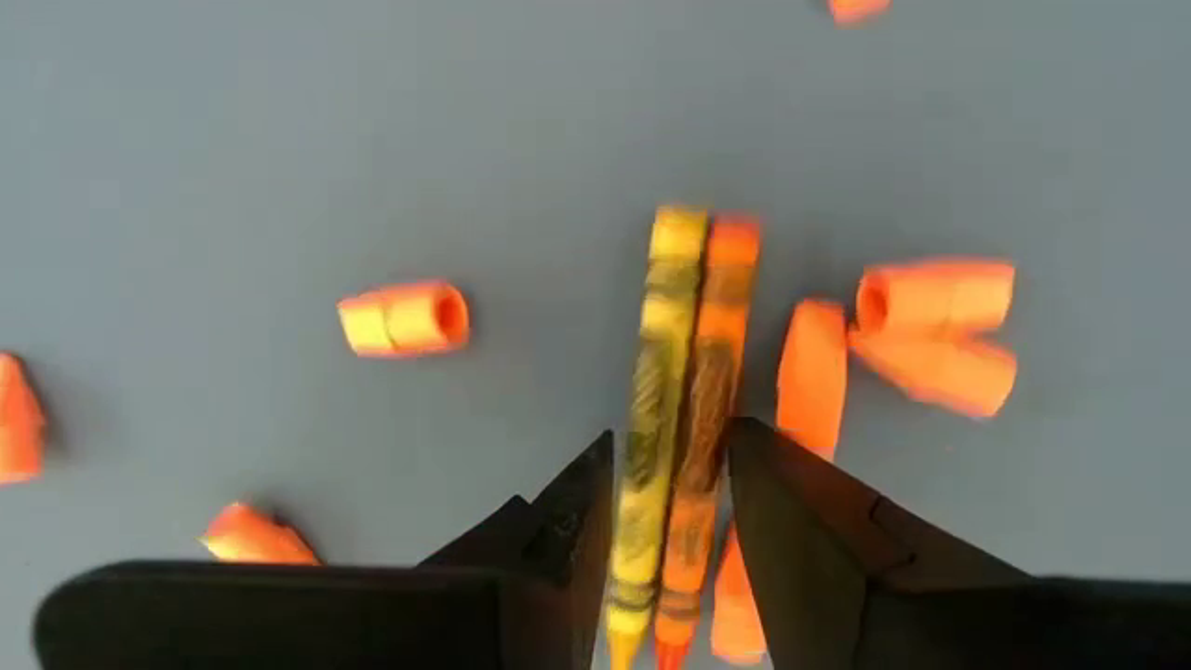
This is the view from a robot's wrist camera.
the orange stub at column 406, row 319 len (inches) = 0.8
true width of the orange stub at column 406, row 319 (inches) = 0.5
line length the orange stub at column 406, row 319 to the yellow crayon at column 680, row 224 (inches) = 1.9
